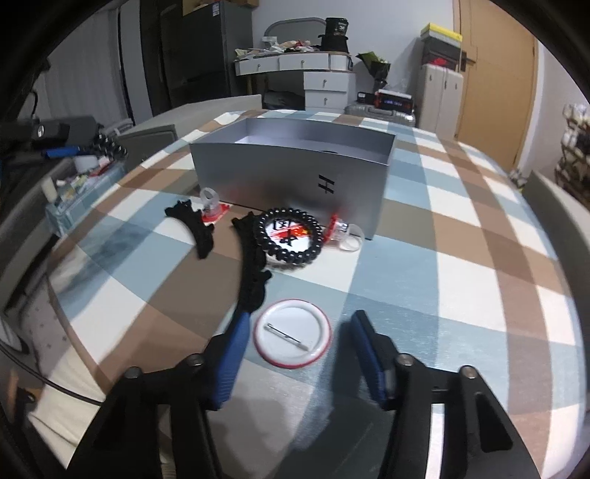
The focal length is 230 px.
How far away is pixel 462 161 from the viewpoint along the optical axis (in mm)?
325

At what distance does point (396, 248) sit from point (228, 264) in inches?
5.01

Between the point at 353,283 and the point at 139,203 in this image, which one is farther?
the point at 139,203

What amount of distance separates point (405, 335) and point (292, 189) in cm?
13.1

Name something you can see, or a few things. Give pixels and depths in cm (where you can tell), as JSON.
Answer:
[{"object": "red tag", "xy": [342, 230], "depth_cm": 16.3}, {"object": "black lace headband", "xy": [250, 265]}, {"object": "black bead bracelet", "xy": [292, 240]}, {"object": "white pin badge", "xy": [292, 337], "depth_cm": 11.9}]

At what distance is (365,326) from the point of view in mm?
100

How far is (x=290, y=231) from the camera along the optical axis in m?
0.171

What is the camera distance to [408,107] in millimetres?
1070

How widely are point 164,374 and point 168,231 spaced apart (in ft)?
0.516

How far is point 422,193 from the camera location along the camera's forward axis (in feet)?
0.747

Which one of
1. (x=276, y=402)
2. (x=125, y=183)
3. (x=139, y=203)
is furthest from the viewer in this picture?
(x=125, y=183)

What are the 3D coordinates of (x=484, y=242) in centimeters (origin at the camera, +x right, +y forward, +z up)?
(18.1, 17.1, 1.4)

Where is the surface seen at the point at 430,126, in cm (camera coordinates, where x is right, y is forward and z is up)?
(90.1, 121.2, 90.6)

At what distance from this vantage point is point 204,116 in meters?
0.453

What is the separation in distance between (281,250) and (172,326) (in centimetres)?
8.8

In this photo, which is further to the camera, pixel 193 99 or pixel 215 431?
pixel 193 99

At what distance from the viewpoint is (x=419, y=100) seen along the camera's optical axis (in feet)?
3.921

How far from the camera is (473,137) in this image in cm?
144.6
